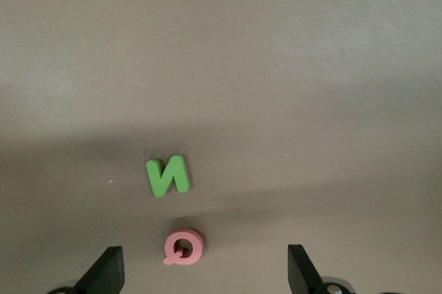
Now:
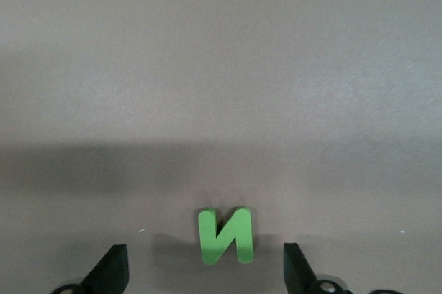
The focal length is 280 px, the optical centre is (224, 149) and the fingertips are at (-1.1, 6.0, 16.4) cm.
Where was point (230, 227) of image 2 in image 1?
[169, 169]
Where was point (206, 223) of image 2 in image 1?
[152, 169]
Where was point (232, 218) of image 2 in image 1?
[169, 163]
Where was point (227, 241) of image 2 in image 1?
[168, 179]
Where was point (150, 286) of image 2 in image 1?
[123, 218]
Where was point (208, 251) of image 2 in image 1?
[157, 188]
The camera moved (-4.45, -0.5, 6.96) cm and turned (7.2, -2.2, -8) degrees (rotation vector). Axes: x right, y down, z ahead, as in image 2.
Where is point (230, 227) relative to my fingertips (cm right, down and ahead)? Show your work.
Same point in image 1: (169, 169)
Lens distortion: small
Corrected for the turn = (169, 169) rotated by (-7.2, 2.2, 8) degrees = (175, 197)
Parallax in x = 175 - 230 = -55 px
Pixels from centre = 175 - 224 = -49 px
Depth = (focal length * move right - pixels from centre * move ahead) / parallax = (280 * (-4.45) - (-49) * 6.96) / (-55) = (-1246 - (-341.04)) / (-55) = -904.96 / (-55) = 16.5 cm
Right of the camera = (x - centre x) * depth / focal length = (230 - 224) * 16.5 / 280 = 0.4 cm
Down from the camera = (y - centre y) * depth / focal length = (227 - 149) * 16.5 / 280 = 4.6 cm
Offset = (right, down, depth) - fingertips = (0.4, 4.6, 16.5) - (-1.1, 6.0, 16.4) = (1.5, -1.4, 0.1) cm
Would the fingertips close on that exact spot? maybe
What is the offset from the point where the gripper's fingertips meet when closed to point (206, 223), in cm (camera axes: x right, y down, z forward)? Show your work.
Same point in image 1: (152, 169)
Lens distortion: small
Corrected for the turn = (152, 169) rotated by (-7.2, 2.2, 8) degrees = (158, 195)
Parallax in x = 158 - 206 = -48 px
Pixels from centre = 158 - 224 = -66 px
Depth = (focal length * move right - pixels from centre * move ahead) / parallax = (280 * (-4.45) - (-66) * 6.96) / (-48) = (-1246 - (-459.36)) / (-48) = -786.64 / (-48) = 16.4 cm
Right of the camera = (x - centre x) * depth / focal length = (206 - 224) * 16.4 / 280 = -1.1 cm
Down from the camera = (y - centre y) * depth / focal length = (223 - 149) * 16.4 / 280 = 4.3 cm
Offset = (right, down, depth) - fingertips = (-1.1, 4.3, 16.4) - (-1.1, 6.0, 16.4) = (0.0, -1.7, 0.0) cm
Would the fingertips close on that exact spot? maybe
